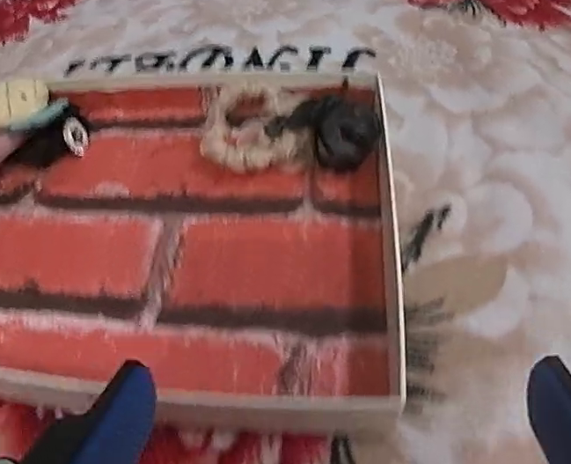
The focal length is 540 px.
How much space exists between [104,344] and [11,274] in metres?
0.083

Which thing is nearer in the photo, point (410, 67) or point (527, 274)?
point (527, 274)

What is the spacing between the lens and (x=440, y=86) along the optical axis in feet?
1.271

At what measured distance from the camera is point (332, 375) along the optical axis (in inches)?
9.47

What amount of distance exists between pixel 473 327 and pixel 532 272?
4.8 centimetres

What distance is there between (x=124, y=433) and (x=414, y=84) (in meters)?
0.355

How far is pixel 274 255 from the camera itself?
29.1cm

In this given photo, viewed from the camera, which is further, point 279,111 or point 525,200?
point 279,111

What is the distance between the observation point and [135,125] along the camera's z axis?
1.247 ft

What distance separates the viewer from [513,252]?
0.277 meters

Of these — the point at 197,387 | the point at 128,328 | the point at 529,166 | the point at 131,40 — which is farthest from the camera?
the point at 131,40

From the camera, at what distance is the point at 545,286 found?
259mm

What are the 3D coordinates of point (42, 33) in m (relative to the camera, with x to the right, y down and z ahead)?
(-0.269, -0.211, 0.521)

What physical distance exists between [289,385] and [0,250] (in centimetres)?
19.7

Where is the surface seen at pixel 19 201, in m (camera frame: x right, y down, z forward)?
(-0.178, -0.019, 0.331)

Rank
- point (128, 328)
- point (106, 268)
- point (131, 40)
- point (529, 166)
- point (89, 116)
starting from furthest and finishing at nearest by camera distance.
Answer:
point (131, 40), point (89, 116), point (529, 166), point (106, 268), point (128, 328)

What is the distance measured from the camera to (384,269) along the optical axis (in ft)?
0.889

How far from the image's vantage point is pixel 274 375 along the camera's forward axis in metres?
0.243

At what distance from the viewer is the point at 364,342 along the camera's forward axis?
0.252m

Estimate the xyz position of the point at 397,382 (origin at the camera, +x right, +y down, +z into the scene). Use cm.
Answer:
(4.3, 6.0, 20.5)

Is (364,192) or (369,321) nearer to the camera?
(369,321)

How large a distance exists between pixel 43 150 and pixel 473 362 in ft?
0.986

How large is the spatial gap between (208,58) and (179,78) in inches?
2.82
